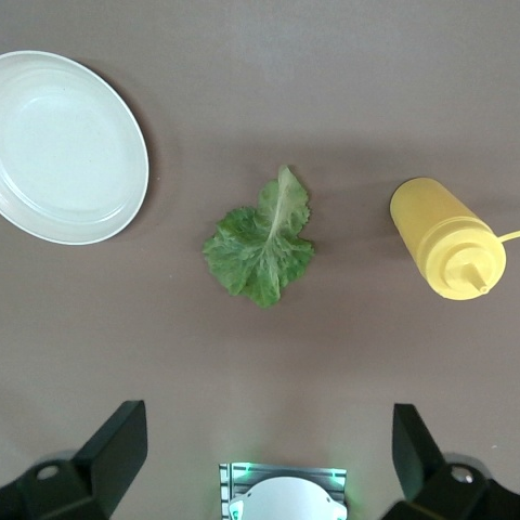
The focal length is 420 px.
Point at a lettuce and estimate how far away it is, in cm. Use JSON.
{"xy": [262, 247], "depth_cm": 47.7}
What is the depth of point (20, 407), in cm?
61.0
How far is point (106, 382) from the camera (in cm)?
58.7
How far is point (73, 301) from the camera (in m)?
0.534
